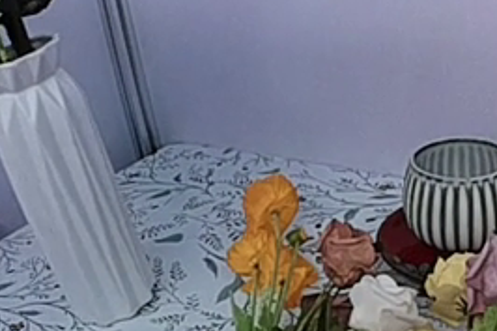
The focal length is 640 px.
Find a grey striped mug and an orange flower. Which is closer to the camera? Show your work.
Grey striped mug: at (460, 182), depth ≈ 48.0 cm
Orange flower: at (273, 201), depth ≈ 57.9 cm
Compare the depths: 48.0 < 57.9
Closer to the camera: grey striped mug
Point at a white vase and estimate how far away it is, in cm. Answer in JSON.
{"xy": [49, 141], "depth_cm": 44.7}
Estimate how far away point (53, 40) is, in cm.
43.2
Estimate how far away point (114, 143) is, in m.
0.907
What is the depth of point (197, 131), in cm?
87.2
